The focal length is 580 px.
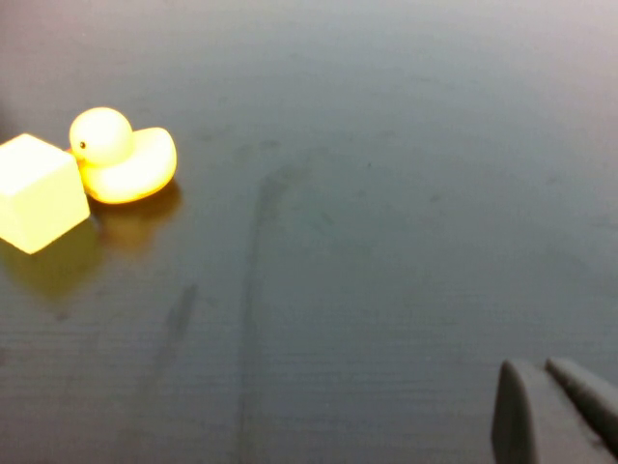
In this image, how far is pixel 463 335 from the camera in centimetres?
30.4

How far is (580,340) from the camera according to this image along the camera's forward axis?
1.015ft

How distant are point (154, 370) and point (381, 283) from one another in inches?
5.09

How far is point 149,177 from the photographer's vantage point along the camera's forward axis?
351mm

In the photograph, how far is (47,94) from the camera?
0.439 meters

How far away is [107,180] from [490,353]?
0.234 metres

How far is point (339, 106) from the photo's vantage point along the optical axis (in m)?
0.456

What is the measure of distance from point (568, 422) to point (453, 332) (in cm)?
21.6

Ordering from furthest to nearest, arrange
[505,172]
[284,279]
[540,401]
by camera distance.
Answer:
[505,172] > [284,279] > [540,401]

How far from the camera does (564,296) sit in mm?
330

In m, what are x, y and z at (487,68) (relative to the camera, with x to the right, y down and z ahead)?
(0.159, -0.156, 0.520)

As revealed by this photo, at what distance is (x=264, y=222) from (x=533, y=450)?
0.277m

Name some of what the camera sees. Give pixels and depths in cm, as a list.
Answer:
- duck (120, 154): 34.3 cm

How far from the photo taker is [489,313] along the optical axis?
0.316 m

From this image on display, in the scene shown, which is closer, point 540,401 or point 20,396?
point 540,401

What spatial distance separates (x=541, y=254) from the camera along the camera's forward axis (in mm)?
351

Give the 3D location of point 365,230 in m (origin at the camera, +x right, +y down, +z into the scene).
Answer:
(0.035, -0.009, 0.354)

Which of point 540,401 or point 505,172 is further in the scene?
point 505,172
